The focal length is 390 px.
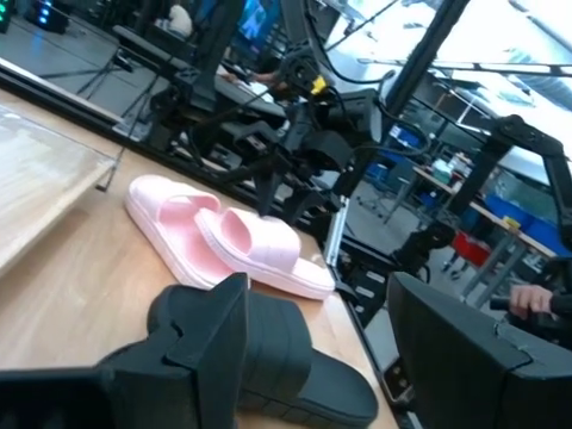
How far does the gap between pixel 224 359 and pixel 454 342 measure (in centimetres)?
4.4

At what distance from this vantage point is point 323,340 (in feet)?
1.52

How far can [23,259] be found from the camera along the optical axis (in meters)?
0.33

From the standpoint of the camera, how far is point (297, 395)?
0.31m

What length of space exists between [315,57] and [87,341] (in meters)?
0.47

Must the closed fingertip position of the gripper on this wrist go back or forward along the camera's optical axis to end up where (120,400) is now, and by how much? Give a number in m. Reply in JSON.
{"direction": "back", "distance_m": 0.071}

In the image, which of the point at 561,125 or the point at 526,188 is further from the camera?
the point at 561,125

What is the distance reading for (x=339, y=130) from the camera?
21.79 inches

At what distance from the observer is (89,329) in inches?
11.84

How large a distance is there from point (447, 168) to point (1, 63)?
13.483 feet

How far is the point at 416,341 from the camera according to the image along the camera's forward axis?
0.09 m

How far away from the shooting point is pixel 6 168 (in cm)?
35.8

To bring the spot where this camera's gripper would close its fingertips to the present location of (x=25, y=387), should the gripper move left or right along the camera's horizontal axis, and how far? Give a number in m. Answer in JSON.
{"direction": "left", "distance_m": 0.033}

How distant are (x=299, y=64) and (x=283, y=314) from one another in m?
0.39

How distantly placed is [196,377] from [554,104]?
5229mm

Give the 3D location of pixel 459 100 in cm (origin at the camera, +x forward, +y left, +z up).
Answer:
(443.6, -199.3, 130.8)

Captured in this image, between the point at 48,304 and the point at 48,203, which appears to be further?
the point at 48,203

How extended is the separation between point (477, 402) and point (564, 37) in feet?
15.96

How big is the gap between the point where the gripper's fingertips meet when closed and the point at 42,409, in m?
0.08

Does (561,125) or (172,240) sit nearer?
(172,240)

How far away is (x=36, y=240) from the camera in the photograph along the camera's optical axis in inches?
11.79

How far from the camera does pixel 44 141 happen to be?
0.45 meters

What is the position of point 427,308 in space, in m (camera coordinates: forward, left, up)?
(0.081, -0.030, -0.020)

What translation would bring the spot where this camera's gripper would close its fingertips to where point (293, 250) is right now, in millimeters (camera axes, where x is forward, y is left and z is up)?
(373, 0, -25)

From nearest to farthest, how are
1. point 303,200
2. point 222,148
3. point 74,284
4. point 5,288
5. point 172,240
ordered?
1. point 5,288
2. point 74,284
3. point 172,240
4. point 303,200
5. point 222,148

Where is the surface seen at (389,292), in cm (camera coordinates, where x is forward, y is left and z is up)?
(10.5, -2.8, -2.1)

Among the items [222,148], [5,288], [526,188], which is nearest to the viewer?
[5,288]
